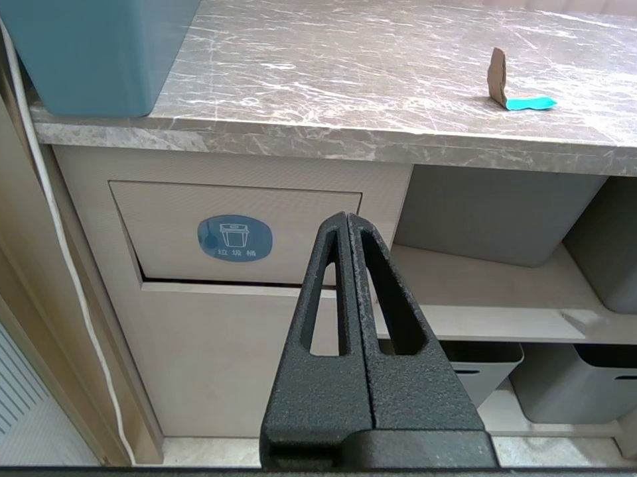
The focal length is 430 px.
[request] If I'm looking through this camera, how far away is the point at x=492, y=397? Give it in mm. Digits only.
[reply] 1124
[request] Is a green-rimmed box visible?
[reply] Nope
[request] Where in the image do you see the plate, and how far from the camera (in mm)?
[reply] Not in the image
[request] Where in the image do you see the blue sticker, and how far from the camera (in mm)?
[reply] x=234, y=239, 596 mm
